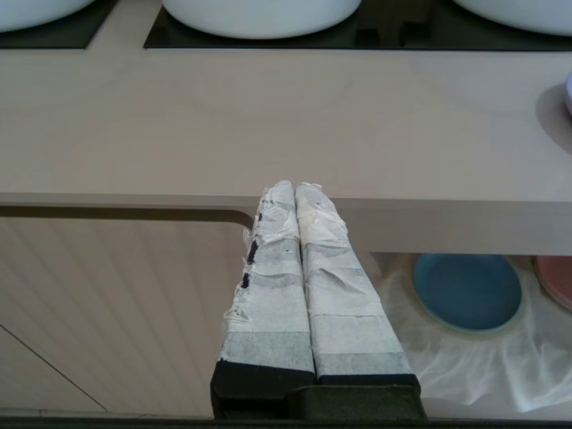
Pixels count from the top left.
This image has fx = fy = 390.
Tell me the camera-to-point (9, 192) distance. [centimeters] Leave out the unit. 33.4
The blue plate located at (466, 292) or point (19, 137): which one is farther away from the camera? blue plate located at (466, 292)
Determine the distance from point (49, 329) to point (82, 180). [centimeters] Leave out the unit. 33.4
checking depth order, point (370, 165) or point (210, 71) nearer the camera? point (370, 165)
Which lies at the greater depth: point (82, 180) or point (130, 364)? point (130, 364)
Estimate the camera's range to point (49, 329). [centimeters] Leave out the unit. 55.2
